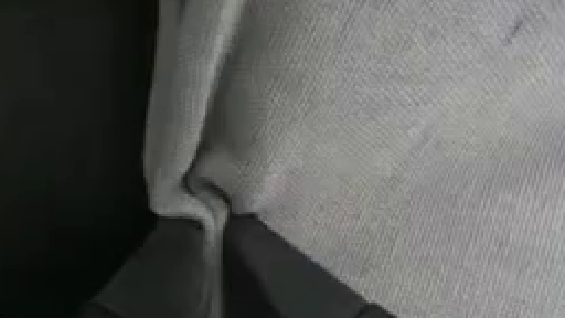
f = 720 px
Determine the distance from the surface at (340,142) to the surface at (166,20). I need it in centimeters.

Estimated: 3.2 cm.

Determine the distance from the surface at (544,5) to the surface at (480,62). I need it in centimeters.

Estimated: 1.2 cm.

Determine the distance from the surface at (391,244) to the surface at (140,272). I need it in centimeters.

Estimated: 5.0 cm.

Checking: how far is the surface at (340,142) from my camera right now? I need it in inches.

4.4 in, roughly.

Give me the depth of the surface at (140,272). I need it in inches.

It's roughly 3.2 in from the lens.

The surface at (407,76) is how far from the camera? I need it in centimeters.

Looks like 11.2 cm.

